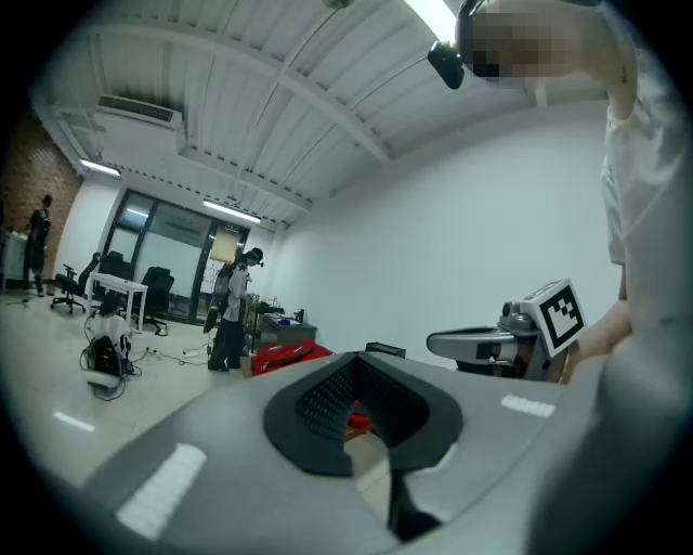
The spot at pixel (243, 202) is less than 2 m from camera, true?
No
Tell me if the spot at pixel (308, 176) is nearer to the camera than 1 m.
No
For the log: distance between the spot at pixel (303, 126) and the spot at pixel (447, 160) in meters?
1.60 m
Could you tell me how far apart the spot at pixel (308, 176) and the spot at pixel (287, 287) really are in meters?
1.93 m
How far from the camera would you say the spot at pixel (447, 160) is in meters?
1.16 m
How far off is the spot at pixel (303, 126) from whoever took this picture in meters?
1.46 m
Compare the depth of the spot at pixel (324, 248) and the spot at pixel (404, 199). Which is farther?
The spot at pixel (324, 248)
